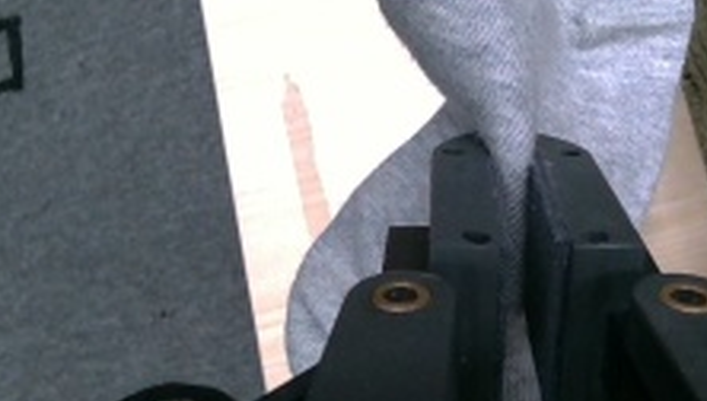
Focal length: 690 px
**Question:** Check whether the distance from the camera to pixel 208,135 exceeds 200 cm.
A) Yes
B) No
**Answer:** B

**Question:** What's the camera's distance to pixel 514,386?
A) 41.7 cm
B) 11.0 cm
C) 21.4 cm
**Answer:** B

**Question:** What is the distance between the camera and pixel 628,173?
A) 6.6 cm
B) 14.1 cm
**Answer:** B

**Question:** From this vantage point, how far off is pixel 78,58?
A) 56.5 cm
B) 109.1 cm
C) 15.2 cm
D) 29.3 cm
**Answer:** B

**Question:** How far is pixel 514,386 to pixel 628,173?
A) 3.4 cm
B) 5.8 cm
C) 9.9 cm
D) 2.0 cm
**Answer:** B

